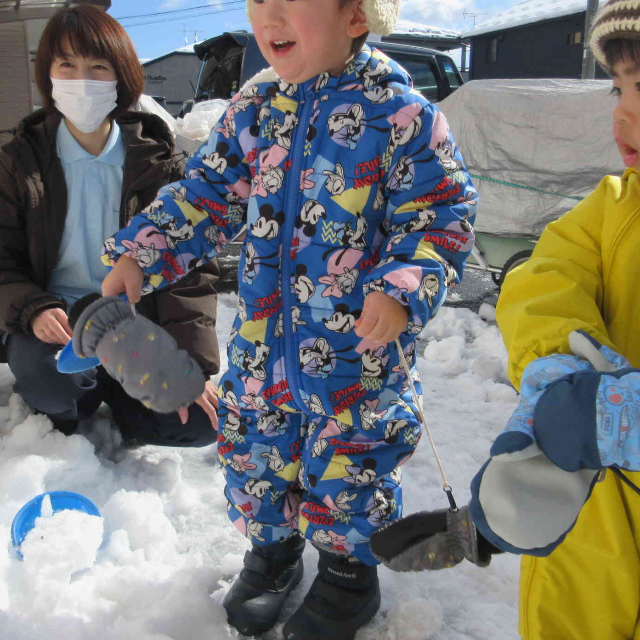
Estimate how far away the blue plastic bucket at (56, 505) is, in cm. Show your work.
Endpoints: (11, 542), (91, 501)
True size ~ 23.9 cm
Apparent size = sqrt((91 - 11)**2 + (542 - 501)**2) = 90 px
Focal length ~ 640 px
Depth = focal length * true size / apparent size = 640 * 23.9 / 90 = 170.0 cm
